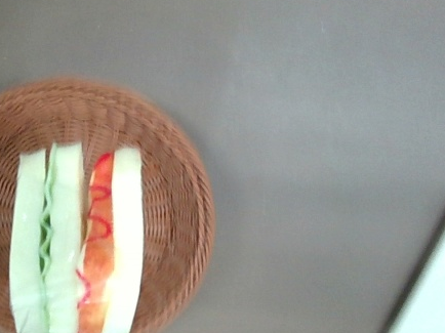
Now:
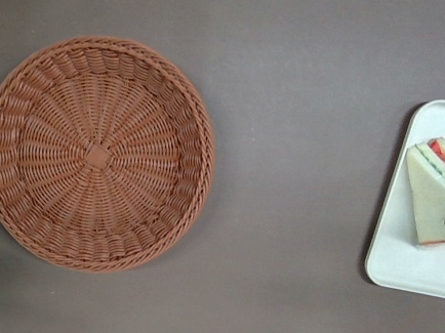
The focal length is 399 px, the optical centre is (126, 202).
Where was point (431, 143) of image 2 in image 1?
out of view
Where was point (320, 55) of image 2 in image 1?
[359, 119]
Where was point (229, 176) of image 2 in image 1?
[230, 251]
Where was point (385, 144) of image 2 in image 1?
[421, 231]
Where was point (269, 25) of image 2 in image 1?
[301, 75]
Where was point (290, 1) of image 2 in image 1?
[332, 48]
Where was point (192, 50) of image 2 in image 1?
[201, 98]
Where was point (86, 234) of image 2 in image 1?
hidden
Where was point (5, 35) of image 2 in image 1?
out of view
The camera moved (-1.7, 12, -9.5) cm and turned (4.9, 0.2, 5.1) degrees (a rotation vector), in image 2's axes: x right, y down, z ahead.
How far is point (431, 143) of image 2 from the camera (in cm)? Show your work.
Same point in image 1: out of view, so can't triangulate
Depth ≈ 53.4 cm
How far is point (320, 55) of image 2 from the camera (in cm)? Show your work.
Same point in image 1: (359, 119)
Lens distortion: small
With the camera's turn undone = (359, 119) rotated by (-4.9, -0.2, -5.1) degrees = (347, 134)
Disparity in y = 134 - 55 = 79 px
Pixels from centre = 134 - 202 = -68 px
Depth = (focal length × move down - pixels from centre × move ahead) / disparity = (399 × 12 - (-68) × (-9.5)) / 79 = (4788 - 646) / 79 = 4142 / 79 = 52.4 cm
